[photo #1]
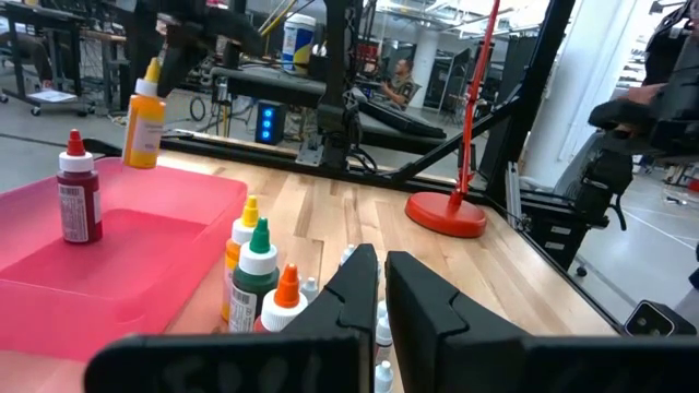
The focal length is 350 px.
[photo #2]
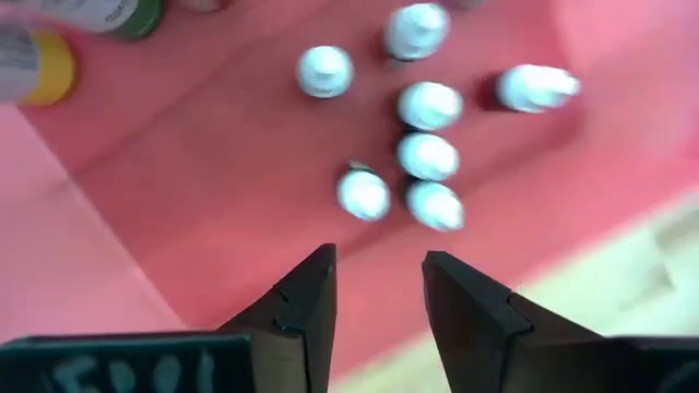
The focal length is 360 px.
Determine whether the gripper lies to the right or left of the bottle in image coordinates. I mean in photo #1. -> right
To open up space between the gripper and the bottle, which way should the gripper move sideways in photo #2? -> right
